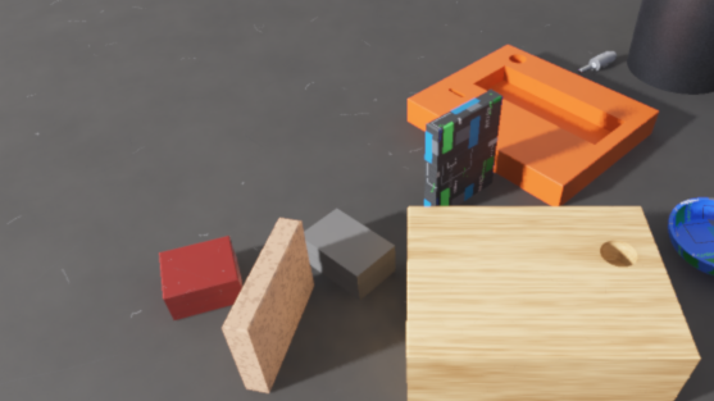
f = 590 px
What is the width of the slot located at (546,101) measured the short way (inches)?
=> 1.5
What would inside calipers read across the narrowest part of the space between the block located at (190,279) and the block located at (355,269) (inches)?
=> 1.4
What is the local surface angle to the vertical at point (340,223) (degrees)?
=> 90
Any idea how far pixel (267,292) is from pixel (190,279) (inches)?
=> 2.7
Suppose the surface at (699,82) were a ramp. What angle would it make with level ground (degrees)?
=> 87
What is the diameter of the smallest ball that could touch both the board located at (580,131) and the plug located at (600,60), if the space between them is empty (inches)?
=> 1.1
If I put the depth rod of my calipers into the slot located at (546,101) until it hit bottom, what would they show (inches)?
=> 0.5
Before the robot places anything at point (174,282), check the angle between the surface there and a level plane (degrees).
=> 0
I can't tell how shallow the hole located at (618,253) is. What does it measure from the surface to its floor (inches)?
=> 0.5
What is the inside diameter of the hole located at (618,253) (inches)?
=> 0.7
